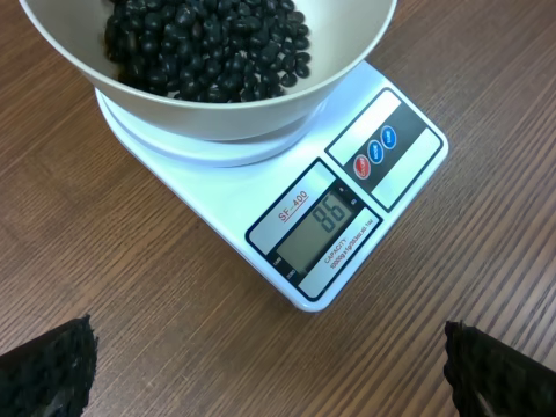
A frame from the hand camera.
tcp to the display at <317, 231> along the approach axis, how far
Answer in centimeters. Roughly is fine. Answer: 12 centimeters
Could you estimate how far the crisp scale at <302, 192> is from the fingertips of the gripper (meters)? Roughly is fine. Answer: 0.14 meters
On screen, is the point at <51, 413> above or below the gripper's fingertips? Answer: Below
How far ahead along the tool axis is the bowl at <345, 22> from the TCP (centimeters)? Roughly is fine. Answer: 16 centimeters
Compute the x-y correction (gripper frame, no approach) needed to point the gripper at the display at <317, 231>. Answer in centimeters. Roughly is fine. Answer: Right: 2 centimeters and down: 4 centimeters
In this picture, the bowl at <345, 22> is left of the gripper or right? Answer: Right
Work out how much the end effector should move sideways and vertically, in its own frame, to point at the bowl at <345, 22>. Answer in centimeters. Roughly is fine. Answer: Right: 4 centimeters and up: 7 centimeters
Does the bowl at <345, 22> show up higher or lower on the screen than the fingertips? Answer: Higher
